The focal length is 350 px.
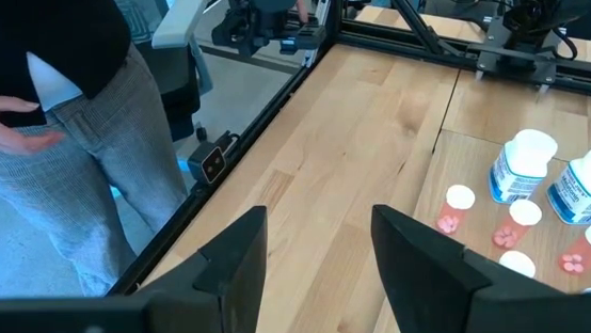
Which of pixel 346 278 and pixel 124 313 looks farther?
pixel 346 278

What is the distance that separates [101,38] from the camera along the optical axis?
1.683 ft

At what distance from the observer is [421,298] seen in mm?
78

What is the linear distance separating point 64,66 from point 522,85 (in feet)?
2.494

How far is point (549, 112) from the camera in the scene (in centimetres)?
57.5

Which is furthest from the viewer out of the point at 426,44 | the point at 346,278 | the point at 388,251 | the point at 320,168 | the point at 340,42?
the point at 340,42

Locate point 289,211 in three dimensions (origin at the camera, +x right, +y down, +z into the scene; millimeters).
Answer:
(-8, 63, 481)

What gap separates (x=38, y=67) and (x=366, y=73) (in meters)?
0.543

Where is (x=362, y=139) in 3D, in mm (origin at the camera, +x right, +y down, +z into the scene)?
(110, -45, 564)

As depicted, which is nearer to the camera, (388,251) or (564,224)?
(388,251)

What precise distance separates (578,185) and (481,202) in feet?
0.313

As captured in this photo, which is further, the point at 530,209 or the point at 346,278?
the point at 346,278

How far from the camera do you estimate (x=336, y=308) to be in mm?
391

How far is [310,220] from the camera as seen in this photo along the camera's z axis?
469 mm

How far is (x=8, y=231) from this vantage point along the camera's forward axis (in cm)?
147.1

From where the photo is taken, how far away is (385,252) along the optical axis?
0.098 metres

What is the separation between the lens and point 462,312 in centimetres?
6.3

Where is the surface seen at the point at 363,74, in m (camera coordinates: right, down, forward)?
(0.135, -0.184, 0.680)

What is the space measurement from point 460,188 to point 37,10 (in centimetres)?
55.8

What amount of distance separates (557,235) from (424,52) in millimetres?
434

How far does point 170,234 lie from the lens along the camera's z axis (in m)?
0.466

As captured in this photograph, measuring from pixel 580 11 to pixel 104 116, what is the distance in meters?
0.773

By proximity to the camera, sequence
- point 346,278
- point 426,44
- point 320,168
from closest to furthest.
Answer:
point 346,278
point 320,168
point 426,44
